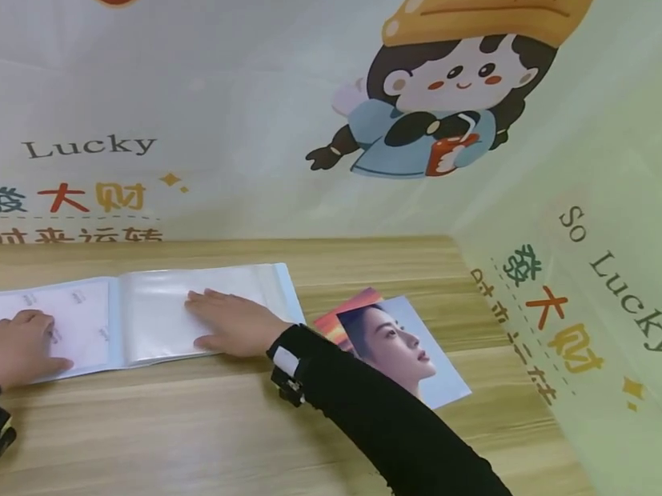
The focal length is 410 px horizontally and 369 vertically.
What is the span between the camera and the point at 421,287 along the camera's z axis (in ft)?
2.327

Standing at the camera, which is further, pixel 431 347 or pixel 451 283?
pixel 451 283

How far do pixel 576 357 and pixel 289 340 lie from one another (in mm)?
374

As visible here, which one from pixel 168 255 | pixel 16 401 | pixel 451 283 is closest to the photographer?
pixel 16 401

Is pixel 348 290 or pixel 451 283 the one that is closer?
pixel 348 290

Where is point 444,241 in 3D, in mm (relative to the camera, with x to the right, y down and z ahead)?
(208, -15, 800)

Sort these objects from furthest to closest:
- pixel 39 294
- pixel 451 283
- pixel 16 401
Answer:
pixel 451 283 → pixel 39 294 → pixel 16 401

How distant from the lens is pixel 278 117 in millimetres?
453

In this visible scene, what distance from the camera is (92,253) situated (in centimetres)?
58.2

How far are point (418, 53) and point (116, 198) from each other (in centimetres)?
41.3

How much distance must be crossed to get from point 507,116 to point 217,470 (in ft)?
1.937

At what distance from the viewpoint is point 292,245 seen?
2.290 ft

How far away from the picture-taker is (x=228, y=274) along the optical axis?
1.994 ft

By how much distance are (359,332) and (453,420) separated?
0.172 m

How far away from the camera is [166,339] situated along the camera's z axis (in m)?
0.516

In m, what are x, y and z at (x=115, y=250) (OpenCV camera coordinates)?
(-0.328, 0.006, 0.596)

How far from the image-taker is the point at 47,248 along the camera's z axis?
1.860 feet

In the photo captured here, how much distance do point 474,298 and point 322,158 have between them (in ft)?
1.269

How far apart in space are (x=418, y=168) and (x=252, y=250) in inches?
11.46

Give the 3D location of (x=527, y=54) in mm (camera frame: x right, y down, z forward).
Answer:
(211, -234, 469)

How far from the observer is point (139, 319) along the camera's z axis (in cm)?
51.8

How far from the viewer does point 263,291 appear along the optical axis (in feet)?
2.003

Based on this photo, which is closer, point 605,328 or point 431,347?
point 605,328
